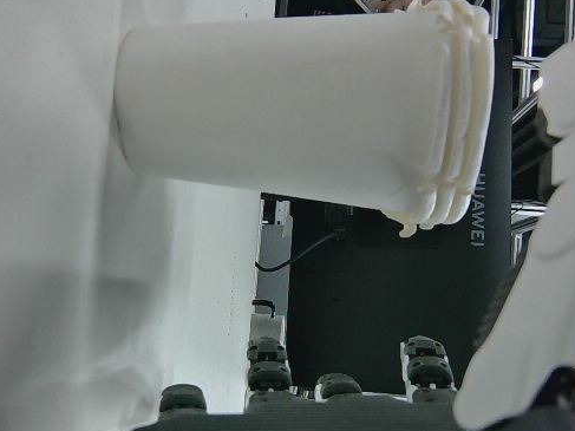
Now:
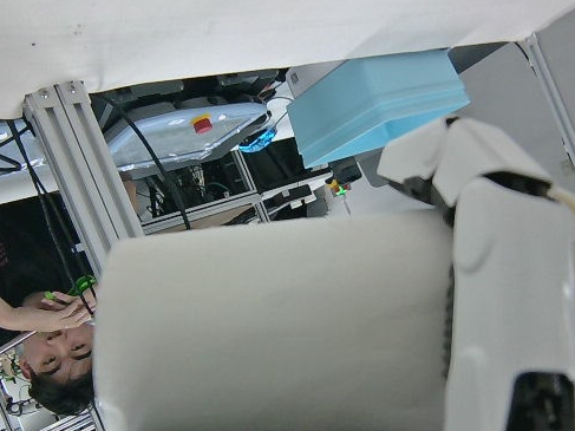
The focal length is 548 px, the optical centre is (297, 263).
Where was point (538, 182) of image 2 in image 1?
on the gripper
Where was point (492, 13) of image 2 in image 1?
out of view
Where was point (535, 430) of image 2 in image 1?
on the gripper
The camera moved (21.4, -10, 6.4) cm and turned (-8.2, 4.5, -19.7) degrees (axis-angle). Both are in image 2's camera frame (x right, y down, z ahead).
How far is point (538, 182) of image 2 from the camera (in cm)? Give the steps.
Same point in image 1: it moves with the camera, so can't triangulate
Depth ≈ 10.2 cm
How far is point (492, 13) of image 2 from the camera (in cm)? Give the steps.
Same point in image 1: out of view, so can't triangulate
Depth ≈ 84.0 cm
